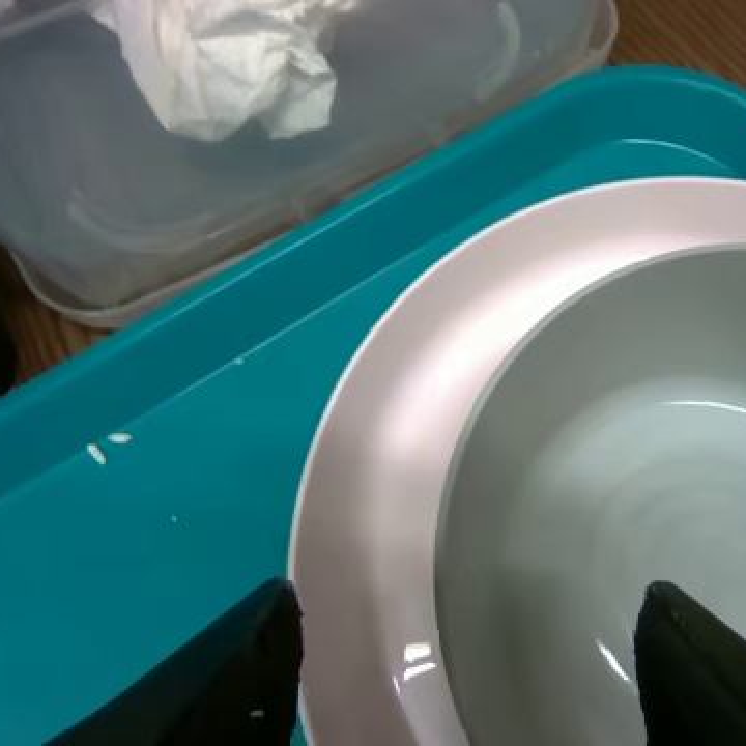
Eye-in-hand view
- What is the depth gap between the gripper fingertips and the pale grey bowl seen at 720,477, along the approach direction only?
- 2.6 inches
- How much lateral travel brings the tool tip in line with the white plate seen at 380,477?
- left 0.8 inches
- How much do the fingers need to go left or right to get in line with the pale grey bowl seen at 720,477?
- right 2.4 inches
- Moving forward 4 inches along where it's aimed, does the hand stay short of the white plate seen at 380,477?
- no
